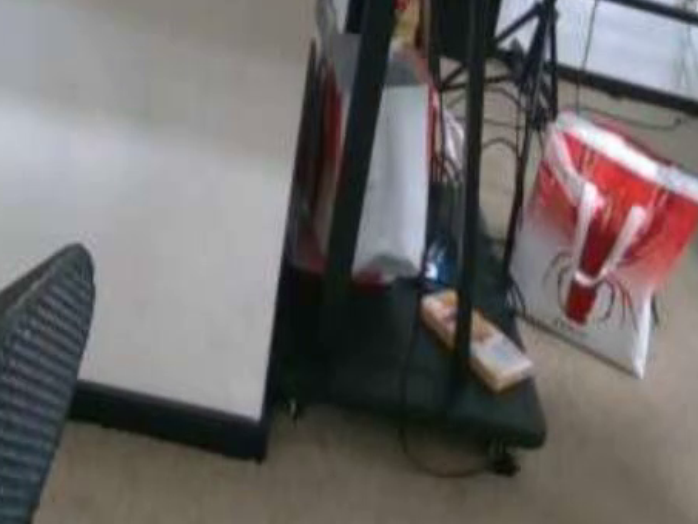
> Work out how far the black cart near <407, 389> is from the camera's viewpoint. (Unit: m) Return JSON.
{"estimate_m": 1.102}
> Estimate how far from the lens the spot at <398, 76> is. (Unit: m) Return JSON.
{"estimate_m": 1.121}
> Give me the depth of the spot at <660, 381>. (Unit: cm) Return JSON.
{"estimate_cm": 142.9}
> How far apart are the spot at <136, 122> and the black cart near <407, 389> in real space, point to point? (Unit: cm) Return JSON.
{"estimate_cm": 48.3}
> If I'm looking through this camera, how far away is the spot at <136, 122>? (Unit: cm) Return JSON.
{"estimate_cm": 86.9}
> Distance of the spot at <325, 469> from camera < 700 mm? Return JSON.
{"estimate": false}
